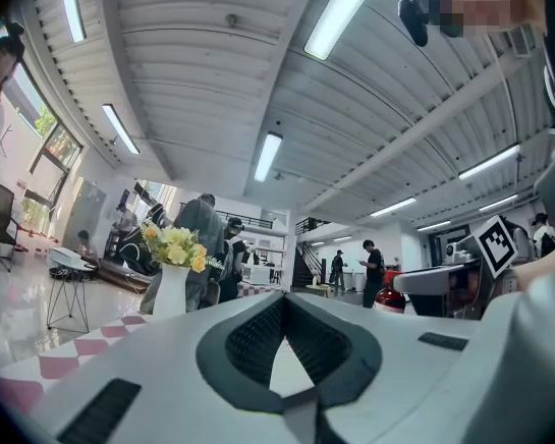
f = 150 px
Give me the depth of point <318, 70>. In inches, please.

45.2

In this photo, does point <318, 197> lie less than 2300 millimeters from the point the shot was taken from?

Nope.

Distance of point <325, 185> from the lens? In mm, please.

3216

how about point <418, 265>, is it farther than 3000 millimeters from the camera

Yep.

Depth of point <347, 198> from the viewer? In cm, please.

371.2

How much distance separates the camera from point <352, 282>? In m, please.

4.917

